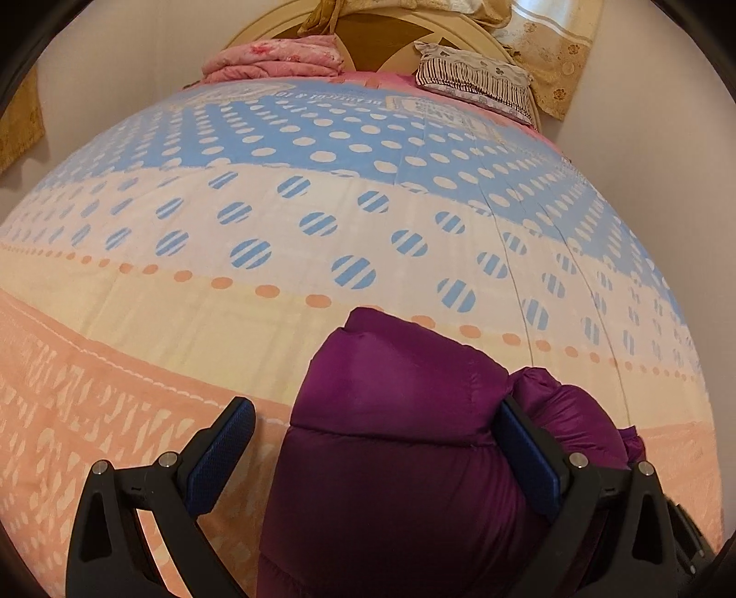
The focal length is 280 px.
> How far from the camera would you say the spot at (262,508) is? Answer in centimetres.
9.4 cm
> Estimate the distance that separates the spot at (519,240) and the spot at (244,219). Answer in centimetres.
25.4 cm
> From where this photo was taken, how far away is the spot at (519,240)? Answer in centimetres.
25.0 cm
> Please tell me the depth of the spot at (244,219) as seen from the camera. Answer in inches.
7.7 in
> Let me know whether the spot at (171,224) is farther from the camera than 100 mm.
Yes
